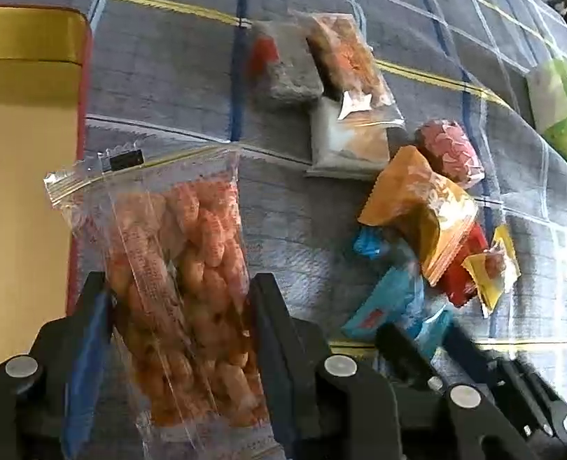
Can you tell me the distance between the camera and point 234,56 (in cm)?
27.7

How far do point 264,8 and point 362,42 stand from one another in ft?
0.288

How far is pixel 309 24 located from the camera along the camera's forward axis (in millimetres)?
272

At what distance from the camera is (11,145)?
0.647 ft

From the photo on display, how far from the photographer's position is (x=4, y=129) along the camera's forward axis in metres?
0.198

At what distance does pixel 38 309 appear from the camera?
18.0cm

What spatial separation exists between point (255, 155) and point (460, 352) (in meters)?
0.179

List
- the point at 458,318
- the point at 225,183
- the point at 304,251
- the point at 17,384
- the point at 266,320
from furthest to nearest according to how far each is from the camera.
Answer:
1. the point at 458,318
2. the point at 304,251
3. the point at 225,183
4. the point at 266,320
5. the point at 17,384

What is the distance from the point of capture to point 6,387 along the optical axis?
0.064 m

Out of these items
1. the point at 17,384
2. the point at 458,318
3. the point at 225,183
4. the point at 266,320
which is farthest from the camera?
the point at 458,318

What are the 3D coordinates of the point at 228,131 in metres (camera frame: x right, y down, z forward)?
(-0.033, -0.059, 0.254)

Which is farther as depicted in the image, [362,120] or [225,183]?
[362,120]

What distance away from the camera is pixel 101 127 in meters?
0.223

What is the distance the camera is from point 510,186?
350 millimetres

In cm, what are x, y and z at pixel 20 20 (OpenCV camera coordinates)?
(-13.8, -11.3, 18.0)

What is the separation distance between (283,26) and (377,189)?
0.125m

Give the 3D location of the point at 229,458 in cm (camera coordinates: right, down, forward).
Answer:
(-1.2, 6.8, 11.5)

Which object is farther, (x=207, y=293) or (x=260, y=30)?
(x=260, y=30)

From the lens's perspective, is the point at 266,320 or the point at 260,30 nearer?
the point at 266,320

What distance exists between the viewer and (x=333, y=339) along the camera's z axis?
23.6 cm

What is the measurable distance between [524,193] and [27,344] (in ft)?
1.313

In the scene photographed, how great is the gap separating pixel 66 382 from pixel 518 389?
0.234 meters

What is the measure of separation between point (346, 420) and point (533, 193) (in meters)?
0.379
